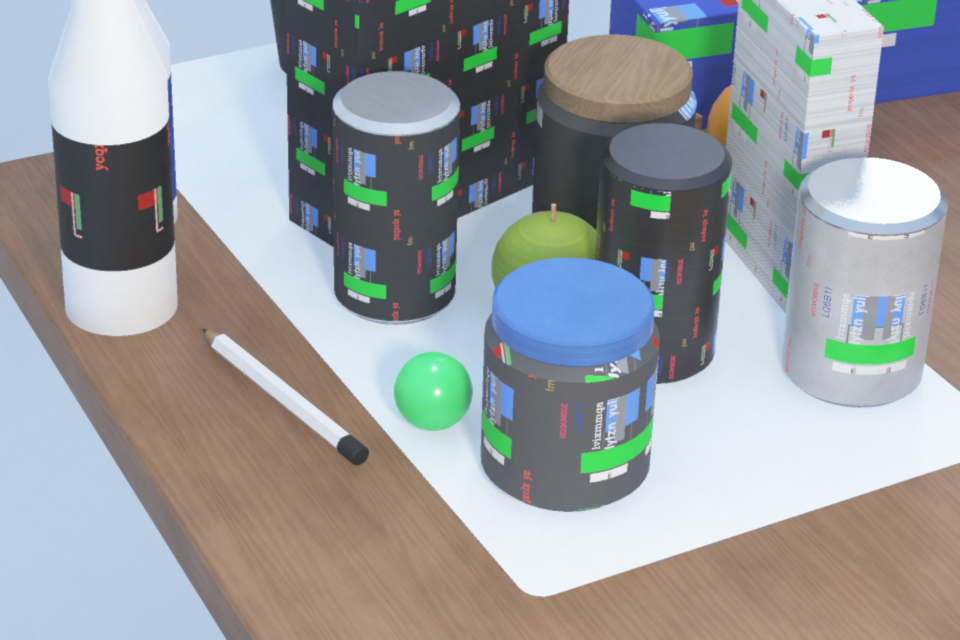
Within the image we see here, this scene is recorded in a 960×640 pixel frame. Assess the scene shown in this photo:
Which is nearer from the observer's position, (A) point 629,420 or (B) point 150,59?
(A) point 629,420

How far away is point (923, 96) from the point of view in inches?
62.51

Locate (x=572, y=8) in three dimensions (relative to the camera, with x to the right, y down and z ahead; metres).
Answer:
(0.129, -0.435, 3.527)

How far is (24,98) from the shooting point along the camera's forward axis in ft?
10.70

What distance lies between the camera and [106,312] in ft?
4.36

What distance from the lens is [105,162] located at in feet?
4.20

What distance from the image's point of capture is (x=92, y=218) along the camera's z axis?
1298 millimetres

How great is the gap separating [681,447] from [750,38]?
0.24 meters

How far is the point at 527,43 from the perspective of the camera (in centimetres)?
142.4

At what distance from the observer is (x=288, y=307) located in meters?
1.36

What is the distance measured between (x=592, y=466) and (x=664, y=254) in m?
0.13

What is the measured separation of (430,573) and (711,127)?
0.40 meters

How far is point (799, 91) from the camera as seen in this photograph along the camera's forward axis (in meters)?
1.31

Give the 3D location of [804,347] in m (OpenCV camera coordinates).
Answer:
(0.166, 0.014, 1.289)

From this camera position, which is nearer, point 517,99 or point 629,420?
point 629,420

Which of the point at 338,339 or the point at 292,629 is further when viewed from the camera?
the point at 338,339
